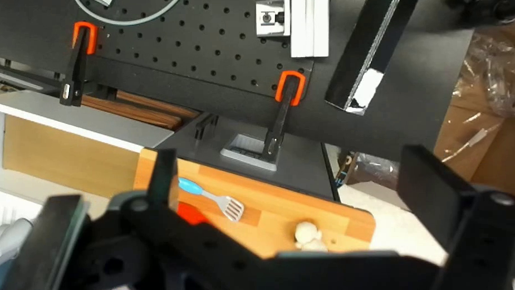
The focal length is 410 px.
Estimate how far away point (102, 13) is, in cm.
53.6
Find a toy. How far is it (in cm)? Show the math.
Position in the image: (308, 233)
Edges: (294, 235), (321, 237)
Size in pixels = sqrt((321 - 294)^2 + (237 - 235)^2) = 27 px
Real size: about 4.2 cm
Depth = focal length * real size / size in pixels = 410 * 4.2 / 27 = 63.8 cm
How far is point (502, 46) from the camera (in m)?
0.944
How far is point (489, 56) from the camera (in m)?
0.985
